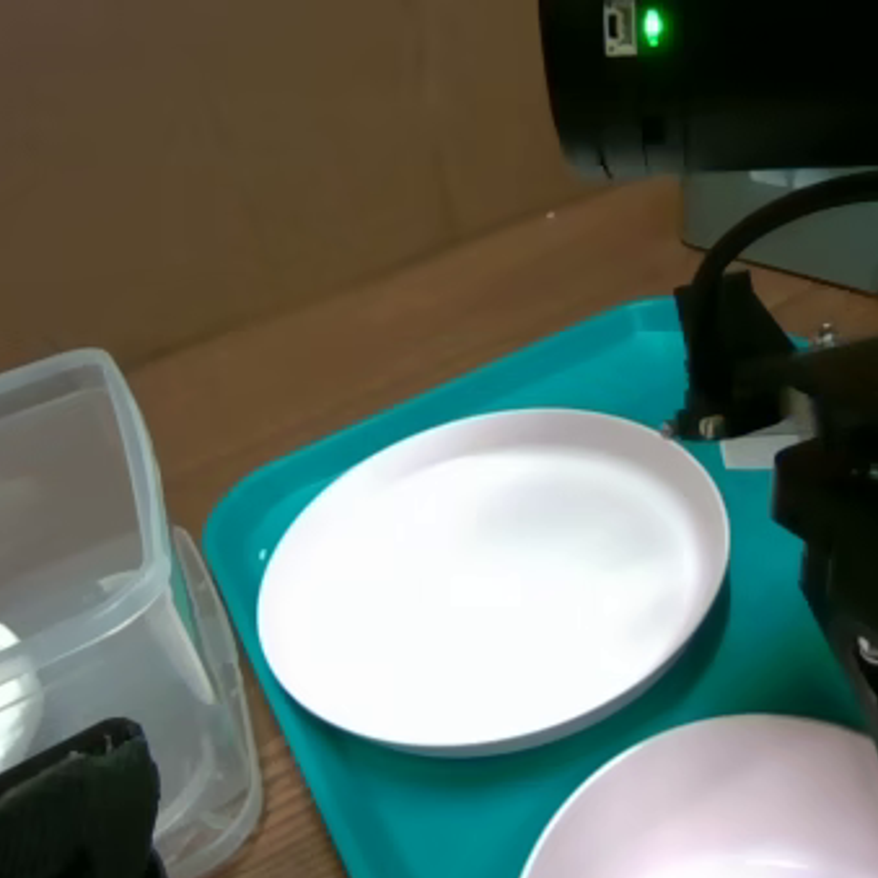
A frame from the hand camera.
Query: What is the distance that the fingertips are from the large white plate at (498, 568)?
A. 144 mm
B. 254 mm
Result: B
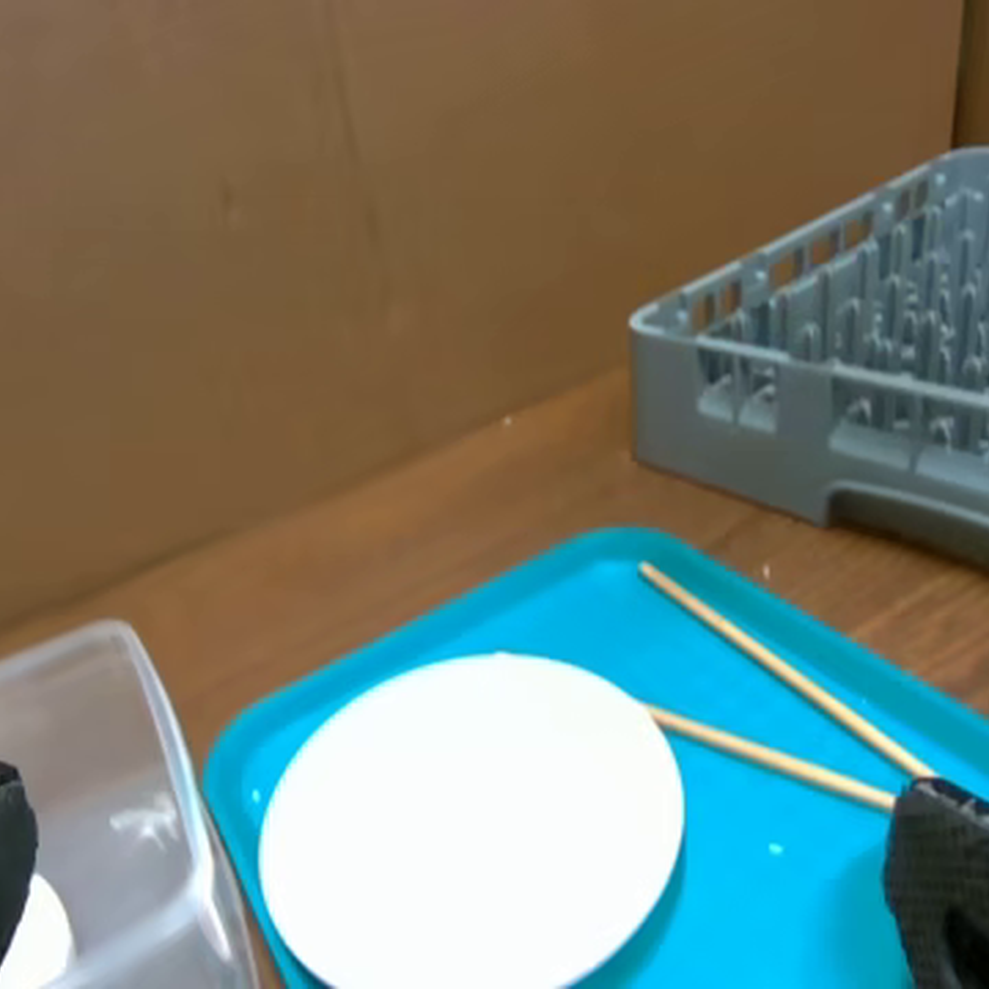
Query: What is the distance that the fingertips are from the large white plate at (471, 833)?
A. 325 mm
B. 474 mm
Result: A
